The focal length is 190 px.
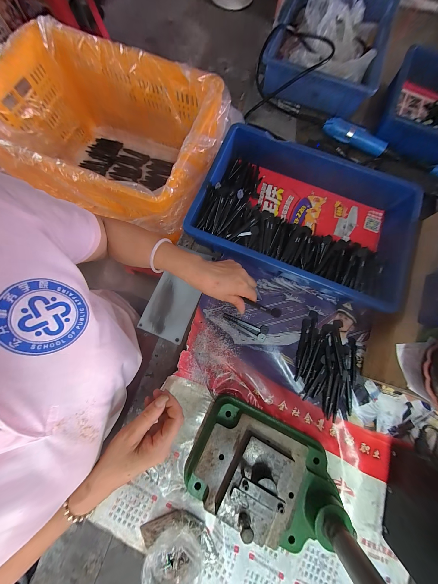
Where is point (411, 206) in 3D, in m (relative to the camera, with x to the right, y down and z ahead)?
(0.409, -0.181, 0.395)

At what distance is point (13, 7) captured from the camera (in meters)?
0.70

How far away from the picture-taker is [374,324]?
1.312 ft

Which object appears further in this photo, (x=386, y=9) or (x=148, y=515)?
(x=386, y=9)

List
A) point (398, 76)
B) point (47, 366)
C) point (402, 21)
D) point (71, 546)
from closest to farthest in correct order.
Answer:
point (47, 366) < point (71, 546) < point (398, 76) < point (402, 21)

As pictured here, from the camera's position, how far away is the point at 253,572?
305 millimetres

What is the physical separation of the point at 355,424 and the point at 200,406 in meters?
0.30

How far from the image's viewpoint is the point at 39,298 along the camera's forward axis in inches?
7.40

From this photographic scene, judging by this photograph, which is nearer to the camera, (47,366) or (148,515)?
(47,366)

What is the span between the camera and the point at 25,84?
44.5 centimetres

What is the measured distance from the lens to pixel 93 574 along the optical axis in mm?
300

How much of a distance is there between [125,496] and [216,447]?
17.9 centimetres

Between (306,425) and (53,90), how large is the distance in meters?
1.00

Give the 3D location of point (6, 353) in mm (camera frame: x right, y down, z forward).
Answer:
(-187, 54, 164)

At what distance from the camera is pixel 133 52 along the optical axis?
1.368ft

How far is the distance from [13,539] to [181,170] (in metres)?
0.51

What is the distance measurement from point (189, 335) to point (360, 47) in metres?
0.94

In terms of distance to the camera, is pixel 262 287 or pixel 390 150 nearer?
pixel 262 287

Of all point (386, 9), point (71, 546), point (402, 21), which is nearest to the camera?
point (71, 546)

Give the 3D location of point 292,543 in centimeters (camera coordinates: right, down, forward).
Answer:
(11.7, 39.9, 29.5)

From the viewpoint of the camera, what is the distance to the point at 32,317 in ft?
0.59

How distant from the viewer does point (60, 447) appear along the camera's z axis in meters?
0.19

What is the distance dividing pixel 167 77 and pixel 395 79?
572mm
